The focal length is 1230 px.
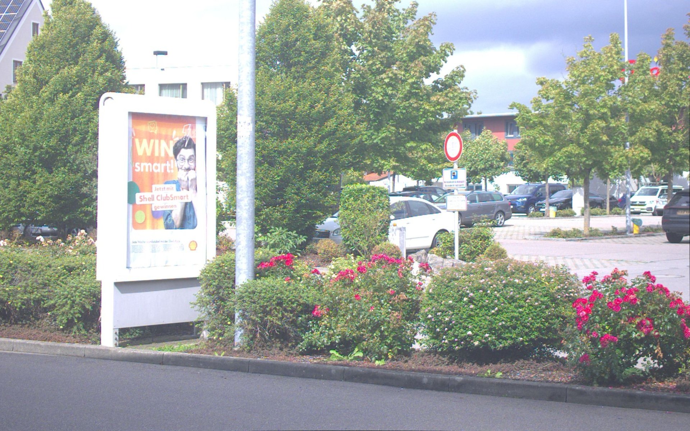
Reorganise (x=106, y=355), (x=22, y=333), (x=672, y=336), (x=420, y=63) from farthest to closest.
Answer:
(x=420, y=63), (x=22, y=333), (x=106, y=355), (x=672, y=336)

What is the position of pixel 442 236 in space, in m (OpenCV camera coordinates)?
(2.45, 0.63, 30.21)

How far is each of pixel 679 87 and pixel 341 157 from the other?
18.5 meters

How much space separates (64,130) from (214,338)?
19316 millimetres

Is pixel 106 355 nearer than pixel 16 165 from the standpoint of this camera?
Yes

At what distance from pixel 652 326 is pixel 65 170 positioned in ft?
82.5

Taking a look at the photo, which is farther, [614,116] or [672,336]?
[614,116]

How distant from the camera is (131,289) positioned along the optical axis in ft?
43.0

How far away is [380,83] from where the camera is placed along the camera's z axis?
29.4 metres

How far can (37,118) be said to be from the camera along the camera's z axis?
3305 cm

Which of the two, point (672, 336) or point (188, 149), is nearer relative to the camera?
point (672, 336)

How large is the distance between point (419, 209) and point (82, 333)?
17032 millimetres

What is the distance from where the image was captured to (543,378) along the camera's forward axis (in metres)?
10.1

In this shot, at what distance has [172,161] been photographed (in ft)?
44.2

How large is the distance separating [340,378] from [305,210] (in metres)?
16.9

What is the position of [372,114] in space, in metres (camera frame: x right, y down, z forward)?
(0.73, -2.35, 30.07)

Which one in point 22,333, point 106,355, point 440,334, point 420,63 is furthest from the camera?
point 420,63

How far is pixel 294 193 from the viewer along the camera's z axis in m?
26.8

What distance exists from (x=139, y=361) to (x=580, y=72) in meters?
29.3

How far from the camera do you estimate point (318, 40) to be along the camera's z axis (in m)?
26.9

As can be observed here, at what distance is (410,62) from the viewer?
29.0 m

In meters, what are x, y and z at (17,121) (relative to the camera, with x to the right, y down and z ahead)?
(-8.77, -2.41, 33.22)

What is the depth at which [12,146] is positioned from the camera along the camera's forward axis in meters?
32.8
